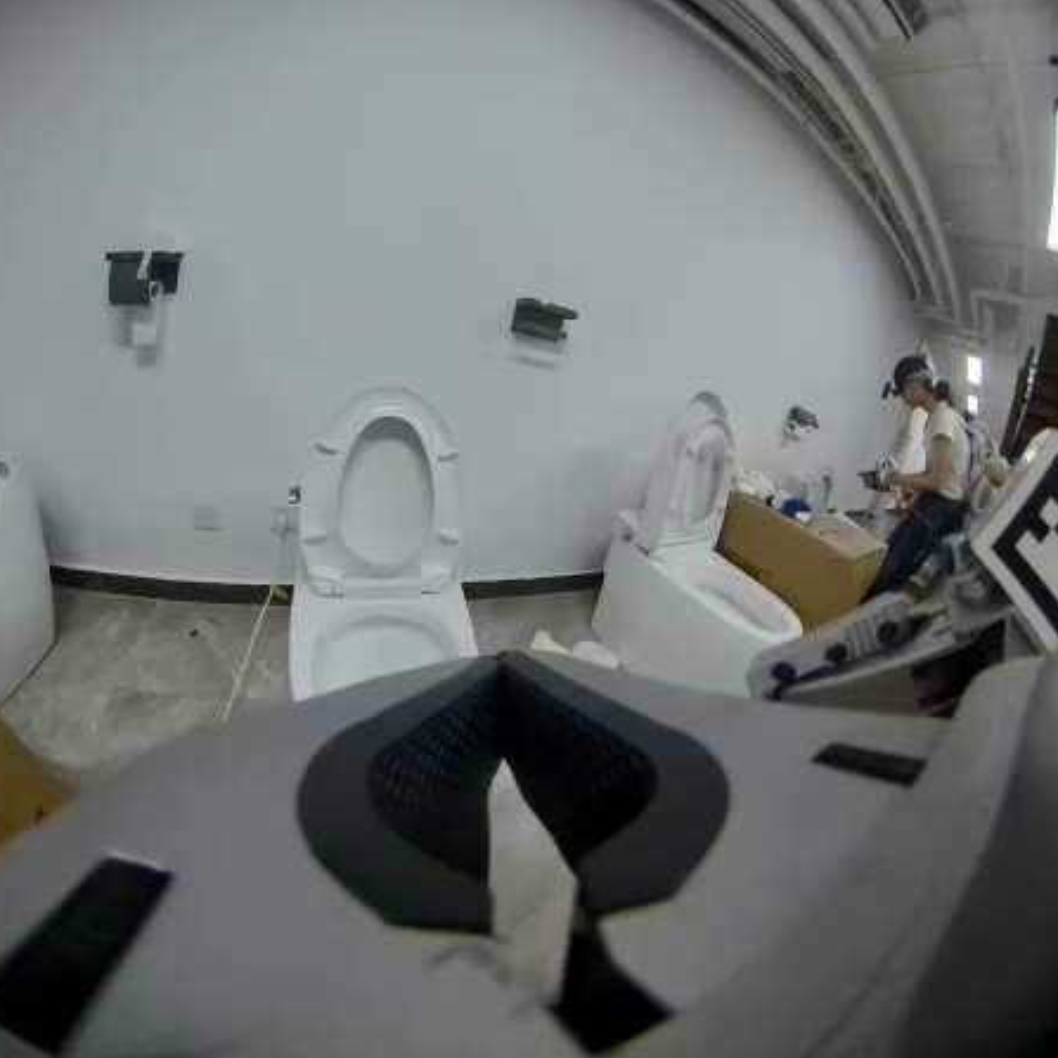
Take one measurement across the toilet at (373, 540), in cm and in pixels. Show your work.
Physical size ≈ 34.1 cm
Edge pixels: (302, 548), (459, 532)
Apparent size = √((459 - 302)² + (548 - 532)²) = 158 px
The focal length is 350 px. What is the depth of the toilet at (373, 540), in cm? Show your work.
Distance = focal length × physical size / apparent size = 350 × 34.1 / 158 = 75.5 cm
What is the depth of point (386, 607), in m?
0.748
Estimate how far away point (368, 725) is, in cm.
6.6
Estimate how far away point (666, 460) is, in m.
1.002
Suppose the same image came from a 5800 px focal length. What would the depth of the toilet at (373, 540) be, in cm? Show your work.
Distance = focal length × physical size / apparent size = 5800 × 34.1 / 158 = 1251.8 cm
